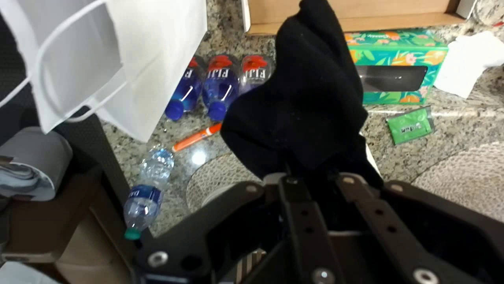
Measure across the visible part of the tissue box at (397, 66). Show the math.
Physical size ≈ 13.7 cm
Opposite edges: (396, 30), (398, 103)
Apparent size = sqrt((398 - 396)^2 + (103 - 30)^2) = 73 px
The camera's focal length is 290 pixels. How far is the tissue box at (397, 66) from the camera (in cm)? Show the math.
Depth = focal length * physical size / apparent size = 290 * 13.7 / 73 = 54.4 cm
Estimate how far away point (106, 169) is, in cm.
211.4
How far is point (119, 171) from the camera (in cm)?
213.1
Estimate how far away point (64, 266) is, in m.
2.111
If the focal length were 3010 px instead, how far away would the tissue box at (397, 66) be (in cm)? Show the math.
Depth = focal length * physical size / apparent size = 3010 * 13.7 / 73 = 564.9 cm
